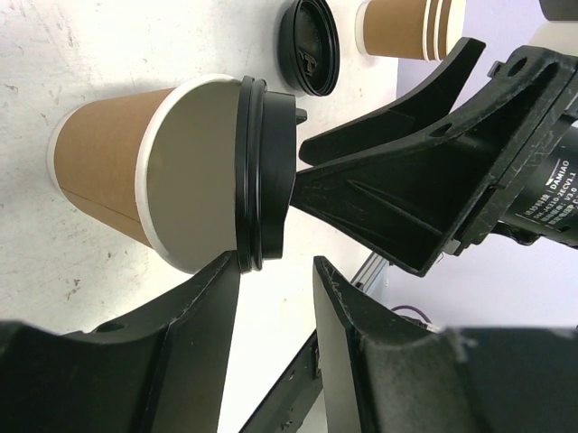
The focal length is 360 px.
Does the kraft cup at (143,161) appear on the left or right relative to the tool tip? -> left
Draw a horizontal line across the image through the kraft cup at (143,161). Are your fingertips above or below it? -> below
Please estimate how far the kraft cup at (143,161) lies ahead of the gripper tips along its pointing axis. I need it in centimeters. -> 1.0
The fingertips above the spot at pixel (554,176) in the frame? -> no
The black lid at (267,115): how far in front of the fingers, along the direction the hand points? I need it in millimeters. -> 36
